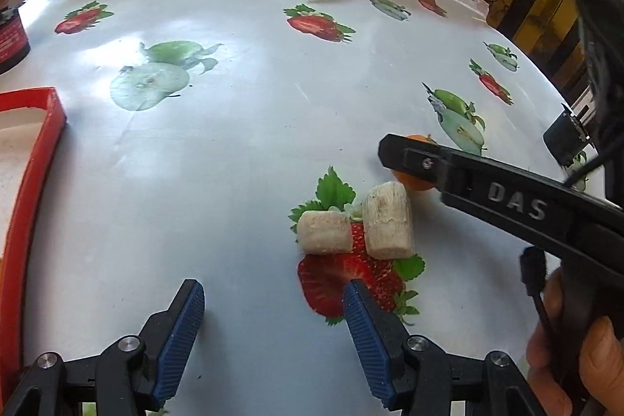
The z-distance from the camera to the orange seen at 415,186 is 6.1 in.
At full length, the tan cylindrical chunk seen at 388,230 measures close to 1.5 in.
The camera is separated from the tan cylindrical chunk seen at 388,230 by 5.3 in.
